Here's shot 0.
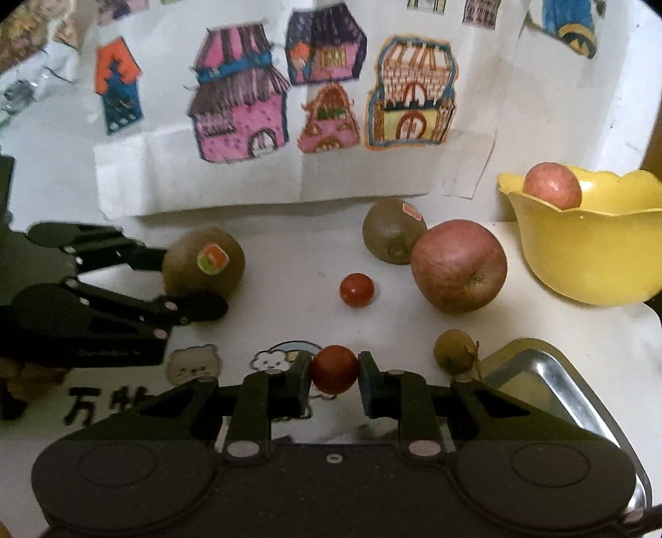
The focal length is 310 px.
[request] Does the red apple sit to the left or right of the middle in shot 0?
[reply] right
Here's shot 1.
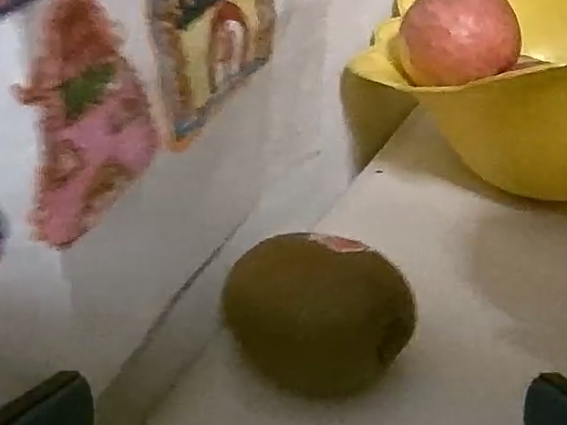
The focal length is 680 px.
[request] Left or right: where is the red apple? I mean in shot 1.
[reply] right
